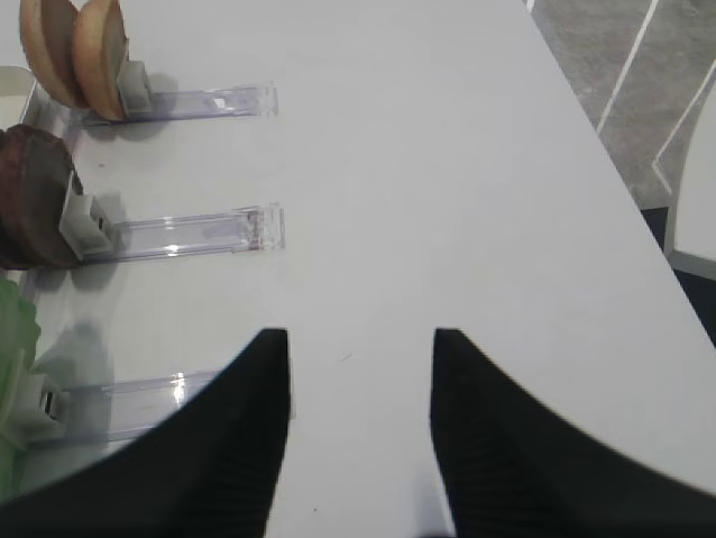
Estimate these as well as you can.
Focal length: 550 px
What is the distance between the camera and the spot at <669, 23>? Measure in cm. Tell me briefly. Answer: About 197.7 centimetres from the camera.
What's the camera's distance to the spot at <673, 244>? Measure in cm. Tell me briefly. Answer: Estimated at 49.4 centimetres.
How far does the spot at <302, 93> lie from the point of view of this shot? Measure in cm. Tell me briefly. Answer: Roughly 49.3 centimetres.
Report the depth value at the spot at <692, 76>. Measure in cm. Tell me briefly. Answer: About 179.3 centimetres from the camera.
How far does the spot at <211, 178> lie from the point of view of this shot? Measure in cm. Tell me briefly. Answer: Roughly 43.3 centimetres from the viewpoint.
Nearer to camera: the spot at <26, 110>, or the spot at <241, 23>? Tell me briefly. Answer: That's the spot at <26, 110>.
